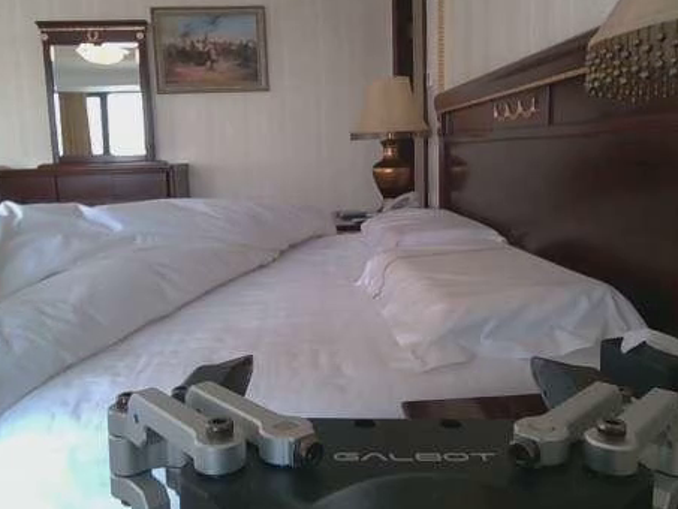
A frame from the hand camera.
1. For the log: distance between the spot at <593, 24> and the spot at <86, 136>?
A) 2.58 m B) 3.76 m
B
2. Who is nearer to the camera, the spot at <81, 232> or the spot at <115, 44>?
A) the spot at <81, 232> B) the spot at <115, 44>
A
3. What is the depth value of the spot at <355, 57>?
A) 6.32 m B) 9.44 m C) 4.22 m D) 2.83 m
C
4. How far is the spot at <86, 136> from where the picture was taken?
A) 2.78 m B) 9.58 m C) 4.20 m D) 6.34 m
C
